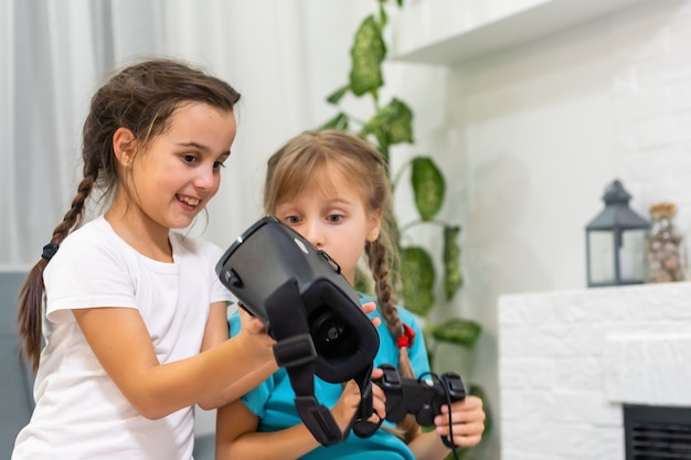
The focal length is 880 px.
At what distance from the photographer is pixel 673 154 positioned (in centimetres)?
243

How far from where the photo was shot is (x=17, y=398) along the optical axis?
1498mm

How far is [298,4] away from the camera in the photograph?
285 cm

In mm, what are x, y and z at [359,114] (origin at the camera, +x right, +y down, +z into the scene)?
(51, -430, 3250)

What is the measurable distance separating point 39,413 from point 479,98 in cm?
223

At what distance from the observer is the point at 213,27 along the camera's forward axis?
257 centimetres

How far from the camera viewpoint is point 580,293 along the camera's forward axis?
234cm

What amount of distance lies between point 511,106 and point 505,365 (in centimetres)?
92

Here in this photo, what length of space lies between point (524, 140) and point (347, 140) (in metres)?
1.63

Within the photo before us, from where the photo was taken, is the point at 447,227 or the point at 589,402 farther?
the point at 447,227

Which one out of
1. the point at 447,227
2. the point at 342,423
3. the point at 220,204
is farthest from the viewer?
the point at 447,227

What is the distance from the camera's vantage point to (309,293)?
83 centimetres

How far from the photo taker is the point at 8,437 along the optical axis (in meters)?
1.46

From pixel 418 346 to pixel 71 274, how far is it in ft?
1.89

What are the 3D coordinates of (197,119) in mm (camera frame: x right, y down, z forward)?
(-190, -141, 1120)

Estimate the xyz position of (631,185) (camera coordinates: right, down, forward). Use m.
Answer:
(0.83, -0.13, 2.53)

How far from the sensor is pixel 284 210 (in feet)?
4.21

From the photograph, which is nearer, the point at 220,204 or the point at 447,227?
the point at 220,204

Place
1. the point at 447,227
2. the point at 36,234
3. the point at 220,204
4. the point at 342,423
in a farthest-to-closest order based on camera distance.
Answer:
the point at 447,227
the point at 220,204
the point at 36,234
the point at 342,423

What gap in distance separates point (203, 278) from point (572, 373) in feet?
4.71

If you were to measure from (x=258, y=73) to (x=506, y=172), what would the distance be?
0.89m

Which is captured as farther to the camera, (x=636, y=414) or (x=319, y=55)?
(x=319, y=55)

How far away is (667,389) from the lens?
213 cm
